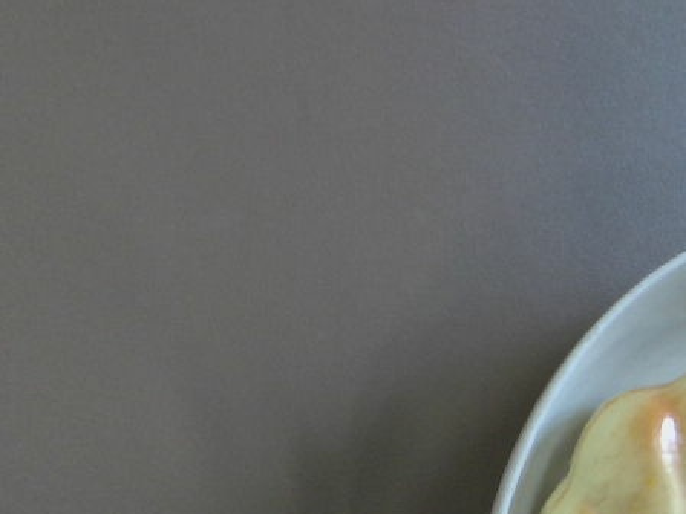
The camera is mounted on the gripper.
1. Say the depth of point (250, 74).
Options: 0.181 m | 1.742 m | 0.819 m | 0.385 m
0.181 m
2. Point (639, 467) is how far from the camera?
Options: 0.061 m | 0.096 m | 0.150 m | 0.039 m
0.150 m
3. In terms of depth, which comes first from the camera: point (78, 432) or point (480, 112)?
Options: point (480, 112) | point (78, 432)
point (78, 432)
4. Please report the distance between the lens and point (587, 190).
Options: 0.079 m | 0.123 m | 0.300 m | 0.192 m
0.192 m
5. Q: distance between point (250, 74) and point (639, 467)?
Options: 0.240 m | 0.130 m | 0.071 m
0.130 m
